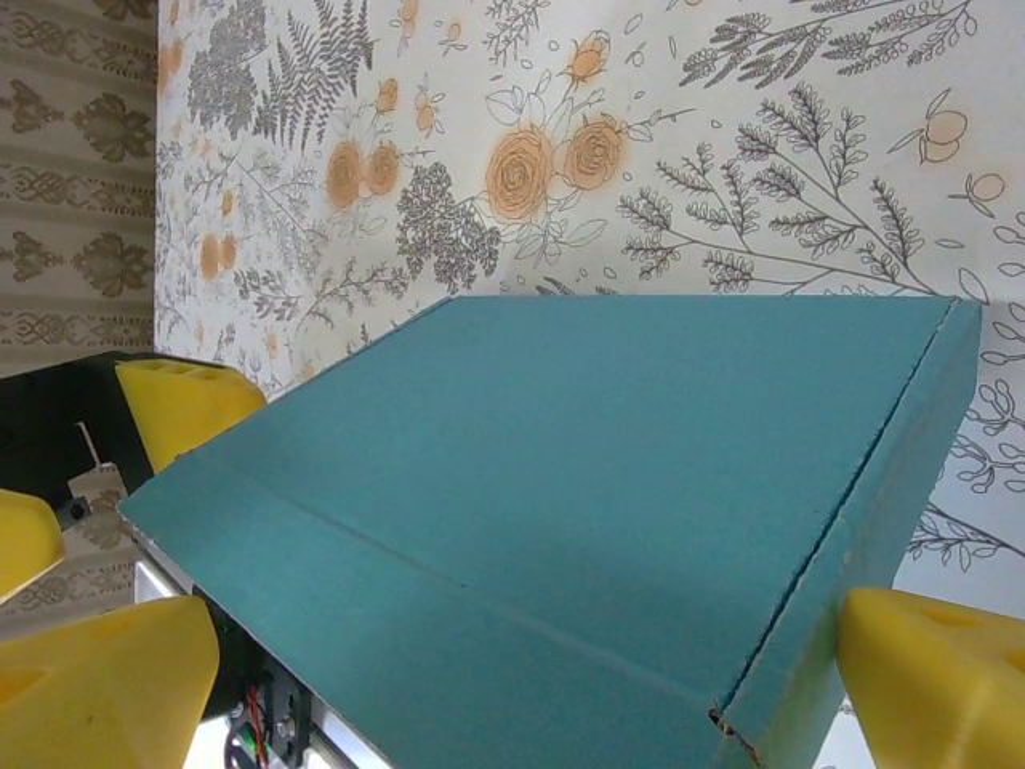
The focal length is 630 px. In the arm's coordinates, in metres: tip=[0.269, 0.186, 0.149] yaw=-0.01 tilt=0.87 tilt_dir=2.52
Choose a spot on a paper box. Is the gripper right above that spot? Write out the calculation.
Paper box: pixel (550, 532)
Spot straight below the gripper: (549, 612)
Gap right in the image ≈ -0.013 m
Gap up in the image ≈ 0.009 m
Image right, in the arm's axes = (cos(yaw), sin(yaw)) = (cos(-0.01), sin(-0.01)) = (1.000, -0.010)
Image up, in the arm's axes = (-sin(yaw), cos(yaw)) = (0.010, 1.000)
Move = gap right * image right + gap up * image up = -0.013 * (1.000, -0.010) + 0.009 * (0.010, 1.000) = (-0.013, 0.009) m
Target = tip + move = (0.269, 0.186) + (-0.013, 0.009) = (0.256, 0.195) m
Distance to move = sqrt((-0.013)^2 + 0.009^2) = 0.016 m
Lined up (within 0.02 m)? 0.016 < 0.02, so yes
